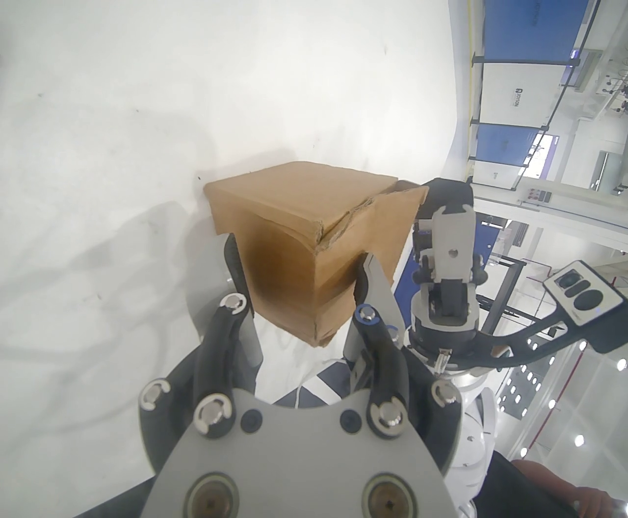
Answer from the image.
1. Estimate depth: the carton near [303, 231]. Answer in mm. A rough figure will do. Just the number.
98
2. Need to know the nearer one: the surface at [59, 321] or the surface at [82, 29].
surface at [82, 29]
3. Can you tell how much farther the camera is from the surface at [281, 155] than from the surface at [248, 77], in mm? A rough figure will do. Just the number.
40
